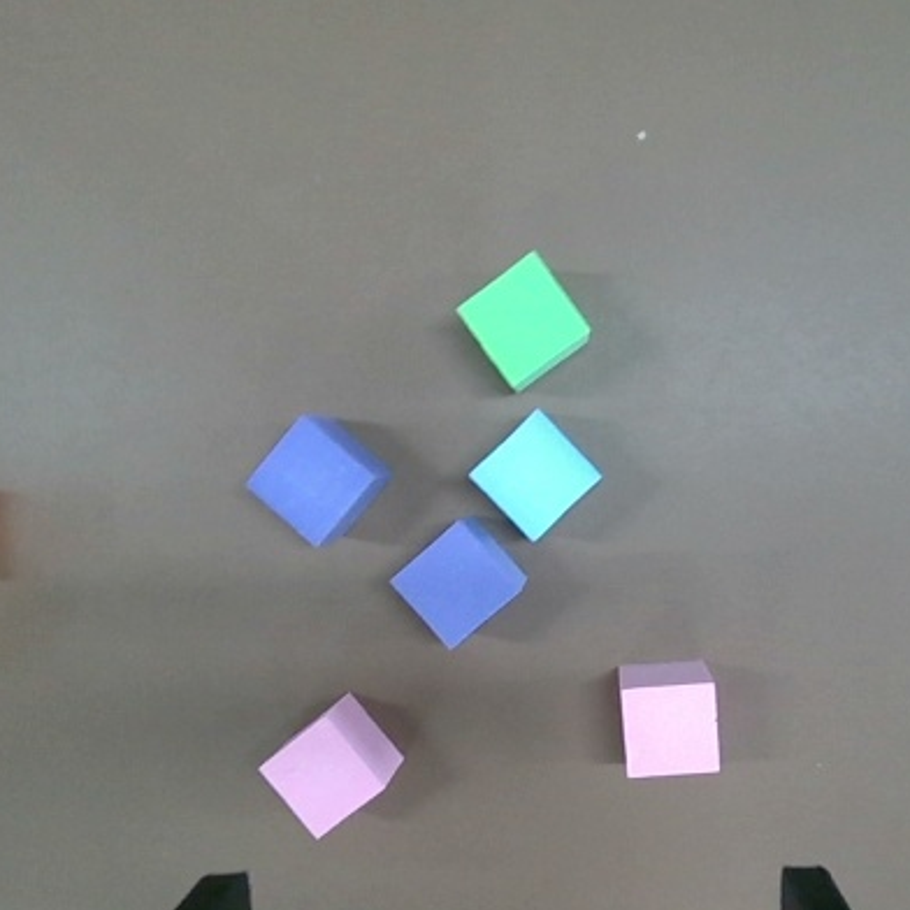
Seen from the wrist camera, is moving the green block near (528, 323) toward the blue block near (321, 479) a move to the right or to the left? Left.
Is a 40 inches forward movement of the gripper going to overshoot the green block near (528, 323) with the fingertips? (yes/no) Yes.
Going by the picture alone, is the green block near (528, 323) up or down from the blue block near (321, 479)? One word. Up.
